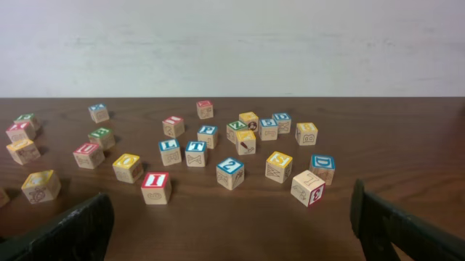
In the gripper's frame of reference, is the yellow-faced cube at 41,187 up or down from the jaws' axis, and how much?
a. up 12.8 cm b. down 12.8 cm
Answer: b.
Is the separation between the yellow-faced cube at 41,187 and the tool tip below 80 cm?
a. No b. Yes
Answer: b.
